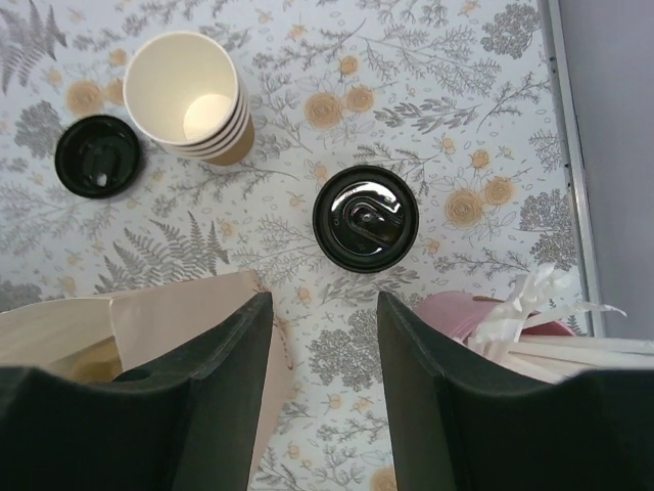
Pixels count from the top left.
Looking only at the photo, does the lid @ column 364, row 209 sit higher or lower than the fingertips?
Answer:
higher
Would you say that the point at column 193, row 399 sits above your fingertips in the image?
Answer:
no
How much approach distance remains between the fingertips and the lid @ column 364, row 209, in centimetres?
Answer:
15.4
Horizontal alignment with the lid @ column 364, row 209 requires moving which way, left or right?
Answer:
right
